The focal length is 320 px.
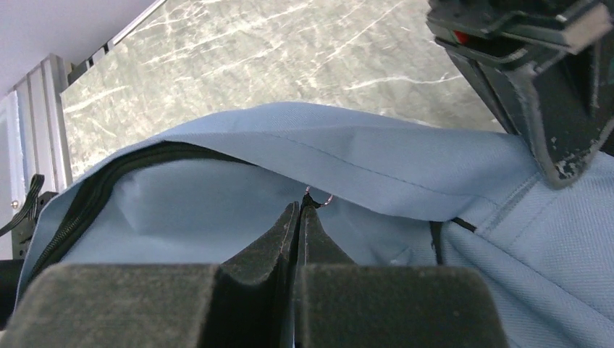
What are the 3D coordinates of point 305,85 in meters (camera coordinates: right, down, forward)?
(-0.006, -0.071, 0.256)

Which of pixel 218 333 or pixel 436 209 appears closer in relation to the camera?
pixel 218 333

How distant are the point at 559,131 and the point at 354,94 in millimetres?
139

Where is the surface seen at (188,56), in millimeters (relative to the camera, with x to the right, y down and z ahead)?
(-126, -118, 316)

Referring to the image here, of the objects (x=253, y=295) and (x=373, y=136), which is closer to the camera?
(x=253, y=295)

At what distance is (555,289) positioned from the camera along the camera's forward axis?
135 mm

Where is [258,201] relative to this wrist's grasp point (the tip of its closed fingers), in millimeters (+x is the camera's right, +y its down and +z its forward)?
(-26, -2, 38)

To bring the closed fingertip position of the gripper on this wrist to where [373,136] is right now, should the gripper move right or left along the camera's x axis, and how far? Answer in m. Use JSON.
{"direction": "right", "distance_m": 0.035}

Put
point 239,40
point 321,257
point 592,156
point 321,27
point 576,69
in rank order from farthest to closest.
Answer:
point 239,40, point 321,27, point 592,156, point 576,69, point 321,257

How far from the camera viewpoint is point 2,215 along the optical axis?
1.235 feet

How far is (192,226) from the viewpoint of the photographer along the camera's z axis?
0.624 ft

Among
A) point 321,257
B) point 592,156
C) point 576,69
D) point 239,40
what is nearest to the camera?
point 321,257

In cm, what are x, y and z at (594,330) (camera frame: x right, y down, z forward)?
(11.3, 6.3, 12.5)

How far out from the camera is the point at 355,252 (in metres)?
0.186

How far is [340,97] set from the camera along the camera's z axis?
0.792 feet

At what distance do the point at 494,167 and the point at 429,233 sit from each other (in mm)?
51

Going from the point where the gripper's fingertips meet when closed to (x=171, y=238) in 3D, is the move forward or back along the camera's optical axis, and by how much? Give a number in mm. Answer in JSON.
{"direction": "forward", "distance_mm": 44}

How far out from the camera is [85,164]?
1.128ft

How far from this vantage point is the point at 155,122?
1.031 ft

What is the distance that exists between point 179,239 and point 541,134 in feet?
0.639

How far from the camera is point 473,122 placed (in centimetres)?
20.1

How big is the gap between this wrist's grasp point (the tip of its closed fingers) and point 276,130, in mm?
42

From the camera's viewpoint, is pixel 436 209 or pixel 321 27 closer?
pixel 436 209

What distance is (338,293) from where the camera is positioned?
0.031 m

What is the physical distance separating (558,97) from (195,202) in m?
0.176

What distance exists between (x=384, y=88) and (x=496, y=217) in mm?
119

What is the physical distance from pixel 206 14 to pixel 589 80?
12.65 inches
